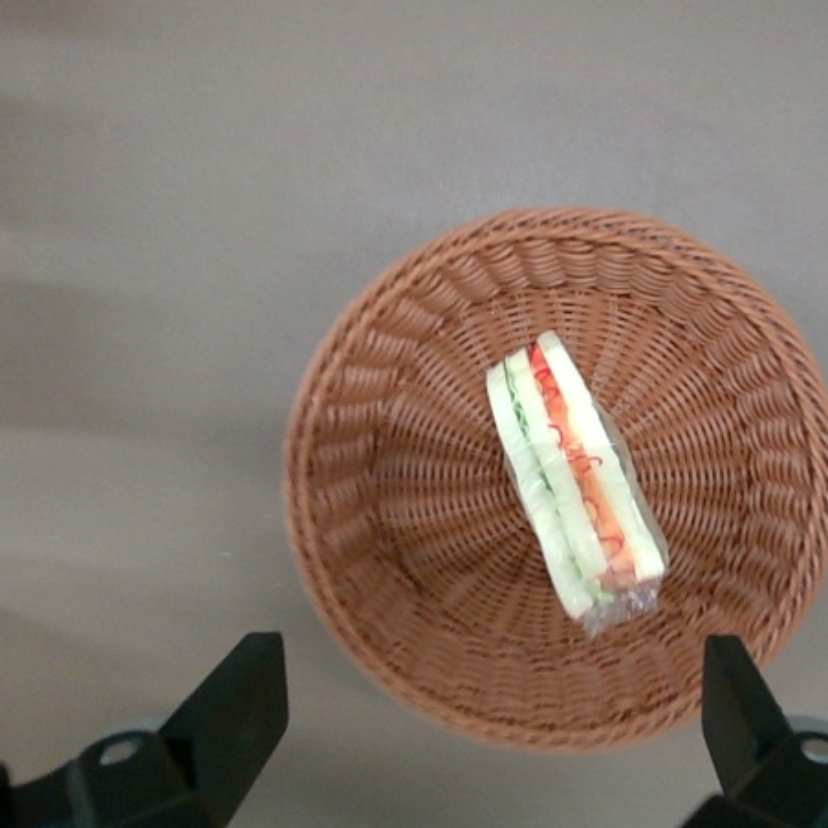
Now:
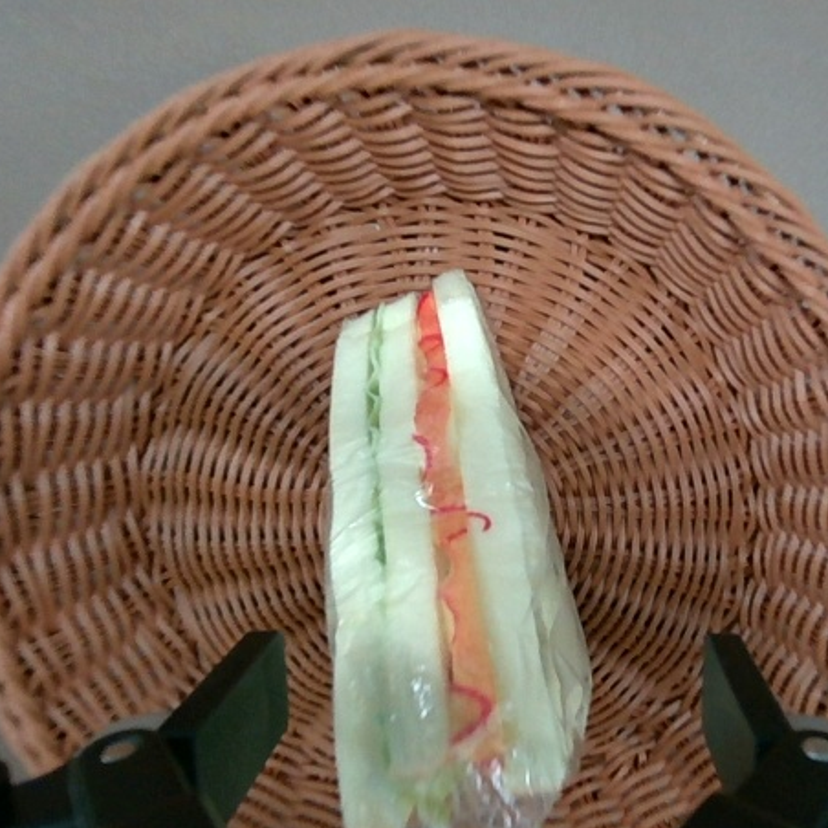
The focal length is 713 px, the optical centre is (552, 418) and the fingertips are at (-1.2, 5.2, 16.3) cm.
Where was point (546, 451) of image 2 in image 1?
[616, 425]
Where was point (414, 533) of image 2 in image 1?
[563, 473]
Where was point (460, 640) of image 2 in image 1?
[600, 517]
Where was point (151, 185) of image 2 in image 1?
[379, 316]
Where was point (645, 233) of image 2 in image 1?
[651, 290]
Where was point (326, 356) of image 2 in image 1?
[476, 392]
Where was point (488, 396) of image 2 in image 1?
[585, 398]
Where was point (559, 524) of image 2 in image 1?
[632, 466]
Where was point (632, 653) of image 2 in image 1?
[687, 541]
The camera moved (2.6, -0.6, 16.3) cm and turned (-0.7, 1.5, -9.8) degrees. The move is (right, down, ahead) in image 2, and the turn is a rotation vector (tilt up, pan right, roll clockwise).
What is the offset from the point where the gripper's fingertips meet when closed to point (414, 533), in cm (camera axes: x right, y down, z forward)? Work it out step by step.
In image 1: (563, 473)
Lens distortion: small
With the camera's turn undone = (563, 473) rotated by (0.7, -1.5, 9.8) degrees = (536, 464)
Shift in x = 536 - 414 = 122 px
Pixels from centre = 536 - 552 = -16 px
Depth = (focal length × move right - pixels from centre × move ahead) / shift = (713 × 2.6 - (-16) × 16.3) / 122 = (1853.8 - (-260.8)) / 122 = 2114.6 / 122 = 17.3 cm
Right of the camera = (x - centre x) × depth / focal length = (414 - 552) × 17.3 / 713 = -3.3 cm
Down from the camera = (y - centre y) × depth / focal length = (533 - 418) × 17.3 / 713 = 2.8 cm
Offset = (right, down, depth) - fingertips = (-3.3, 2.8, 17.3) - (-1.2, 5.2, 16.3) = (-2.1, -2.4, 1.0) cm
Between the fingers? no
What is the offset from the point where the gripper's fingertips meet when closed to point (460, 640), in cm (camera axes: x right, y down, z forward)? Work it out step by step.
In image 1: (600, 517)
Lens distortion: small
With the camera's turn undone = (600, 517) rotated by (0.7, -1.5, 9.8) degrees = (565, 513)
Shift in y = 513 - 640 = -127 px
Pixels from centre = 513 - 418 = 95 px
Depth = (focal length × move down - pixels from centre × move ahead) / shift = (713 × (-0.6) - 95 × 16.3) / (-127) = (-427.8 - 1548.5) / (-127) = -1976.3 / (-127) = 15.6 cm
Right of the camera = (x - centre x) × depth / focal length = (460 - 552) × 15.6 / 713 = -2.0 cm
Down from the camera = (y - centre y) × depth / focal length = (640 - 418) × 15.6 / 713 = 4.9 cm
Offset = (right, down, depth) - fingertips = (-2.0, 4.9, 15.6) - (-1.2, 5.2, 16.3) = (-0.8, -0.3, -0.7) cm
Between the fingers? yes
